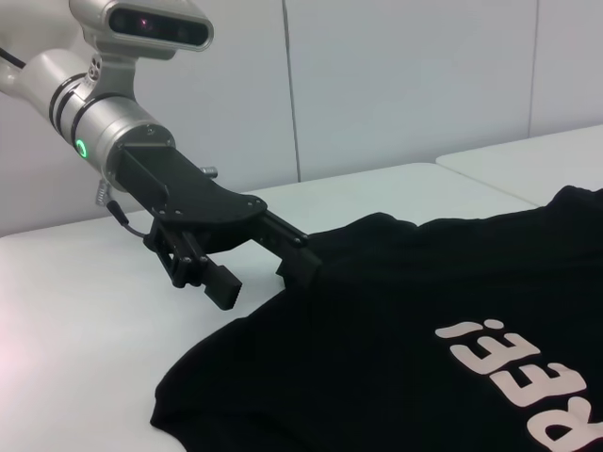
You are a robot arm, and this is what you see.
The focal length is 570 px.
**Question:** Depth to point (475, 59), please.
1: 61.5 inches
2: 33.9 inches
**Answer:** 2: 33.9 inches

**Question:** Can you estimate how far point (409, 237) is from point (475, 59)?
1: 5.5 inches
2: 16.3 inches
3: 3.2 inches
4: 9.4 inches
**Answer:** 2: 16.3 inches

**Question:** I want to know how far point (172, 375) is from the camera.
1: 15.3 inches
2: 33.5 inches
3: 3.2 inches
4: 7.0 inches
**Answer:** 1: 15.3 inches

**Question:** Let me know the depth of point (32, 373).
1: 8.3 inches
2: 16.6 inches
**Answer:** 2: 16.6 inches

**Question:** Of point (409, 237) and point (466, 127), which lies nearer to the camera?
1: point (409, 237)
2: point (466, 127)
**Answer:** 1: point (409, 237)

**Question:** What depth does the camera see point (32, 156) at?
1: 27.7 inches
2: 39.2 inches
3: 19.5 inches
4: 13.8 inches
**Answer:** 1: 27.7 inches

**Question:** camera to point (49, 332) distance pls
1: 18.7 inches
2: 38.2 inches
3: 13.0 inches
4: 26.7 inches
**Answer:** 1: 18.7 inches

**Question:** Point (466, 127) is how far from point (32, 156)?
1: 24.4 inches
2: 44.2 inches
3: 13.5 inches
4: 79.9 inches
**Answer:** 1: 24.4 inches

